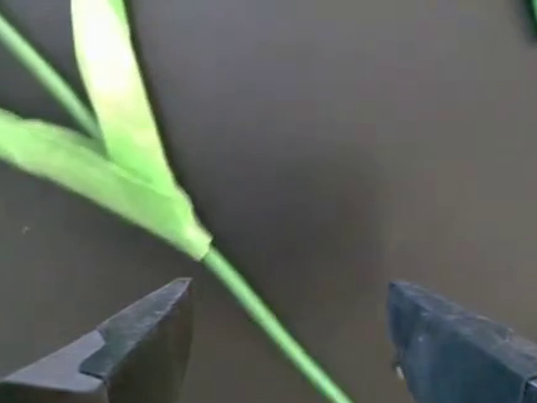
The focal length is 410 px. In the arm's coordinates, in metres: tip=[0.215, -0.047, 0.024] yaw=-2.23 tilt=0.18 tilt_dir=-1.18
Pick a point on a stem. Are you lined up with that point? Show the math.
Stem: pixel (281, 345)
Where the gripper would land: (276, 259)
Offset right in the image ≈ 0.003 m
Offset up in the image ≈ -0.035 m
Image right, in the arm's axes = (cos(yaw), sin(yaw)) = (cos(-2.23), sin(-2.23)) = (-0.612, -0.790)
Image up, in the arm's axes = (-sin(yaw), cos(yaw)) = (0.790, -0.612)
Move = offset right × image right + offset up × image up = 0.003 × (-0.612, -0.790) + (-0.035) × (0.790, -0.612) = (-0.029, 0.019) m
Goal = tip + move = (0.215, -0.047) + (-0.029, 0.019) = (0.186, -0.028) m
Distance to move = √((-0.029)² + 0.019²) = 0.035 m
Lined up (within 0.02 m)? 0.035 ≥ 0.02, so no
